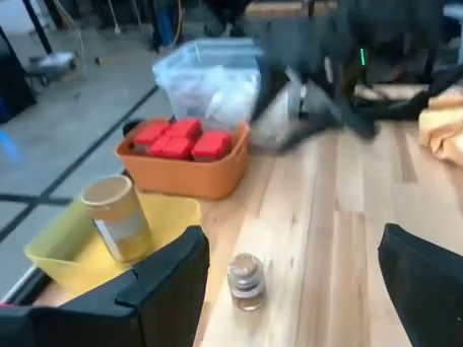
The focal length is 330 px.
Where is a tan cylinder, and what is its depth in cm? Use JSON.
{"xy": [110, 198], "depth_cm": 39.5}
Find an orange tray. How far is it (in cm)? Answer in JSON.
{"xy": [206, 181], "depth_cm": 50.9}
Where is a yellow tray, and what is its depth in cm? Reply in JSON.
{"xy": [67, 252], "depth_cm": 45.0}
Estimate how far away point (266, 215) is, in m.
0.509
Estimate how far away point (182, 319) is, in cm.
8.0
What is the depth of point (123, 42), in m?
5.047
